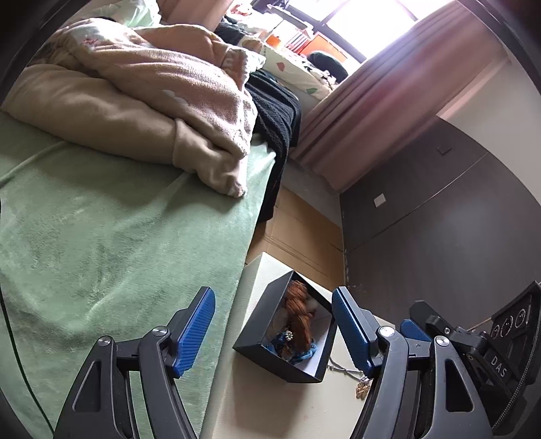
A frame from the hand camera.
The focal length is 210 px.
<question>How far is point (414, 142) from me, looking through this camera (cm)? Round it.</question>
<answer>about 118 cm</answer>
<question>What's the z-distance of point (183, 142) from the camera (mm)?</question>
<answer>about 255 mm</answer>
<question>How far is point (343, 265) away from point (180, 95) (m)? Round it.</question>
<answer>about 1.24 m</answer>
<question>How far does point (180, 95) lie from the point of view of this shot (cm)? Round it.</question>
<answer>about 26 cm</answer>
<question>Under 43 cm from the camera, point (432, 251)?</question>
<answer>no</answer>
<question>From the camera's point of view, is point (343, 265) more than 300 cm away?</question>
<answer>no</answer>
